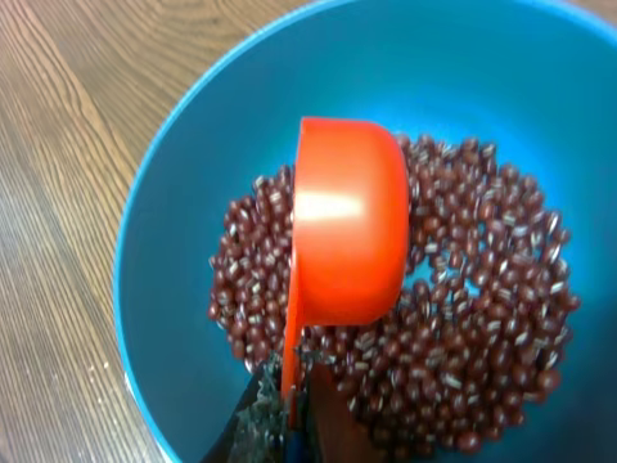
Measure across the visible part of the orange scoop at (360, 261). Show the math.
Actual size ≈ 2.9 cm
Edges: (292, 257), (403, 264)
Size in the image = sqrt((403 - 292)^2 + (264 - 257)^2) = 111 px
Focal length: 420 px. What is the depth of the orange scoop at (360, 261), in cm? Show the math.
Depth = focal length * actual size / size in the image = 420 * 2.9 / 111 = 11.0 cm
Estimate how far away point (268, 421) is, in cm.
6.5
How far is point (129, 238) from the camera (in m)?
0.142
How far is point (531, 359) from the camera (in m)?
0.133
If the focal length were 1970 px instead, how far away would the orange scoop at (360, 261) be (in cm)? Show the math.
Depth = focal length * actual size / size in the image = 1970 * 2.9 / 111 = 51.5 cm
